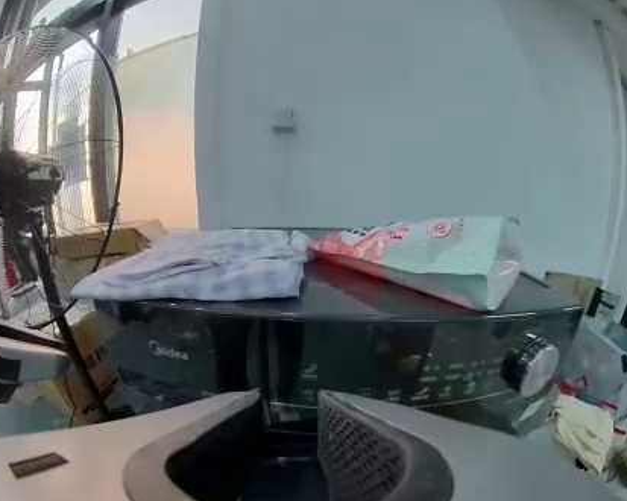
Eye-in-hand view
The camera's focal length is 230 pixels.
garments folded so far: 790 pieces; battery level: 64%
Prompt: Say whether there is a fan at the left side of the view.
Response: Yes, there is.

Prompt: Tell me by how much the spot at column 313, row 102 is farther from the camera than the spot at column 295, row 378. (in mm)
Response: Roughly 654 millimeters farther from the camera.

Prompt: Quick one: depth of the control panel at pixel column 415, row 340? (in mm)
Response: The control panel at pixel column 415, row 340 sits about 175 millimeters away.

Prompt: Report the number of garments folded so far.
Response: 790 pieces

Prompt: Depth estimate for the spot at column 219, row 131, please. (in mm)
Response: The camera is 861 millimeters from the spot at column 219, row 131.

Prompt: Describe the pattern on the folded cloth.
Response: A checked pattern

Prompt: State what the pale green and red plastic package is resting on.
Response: The package is resting on top of the black Midea machine.

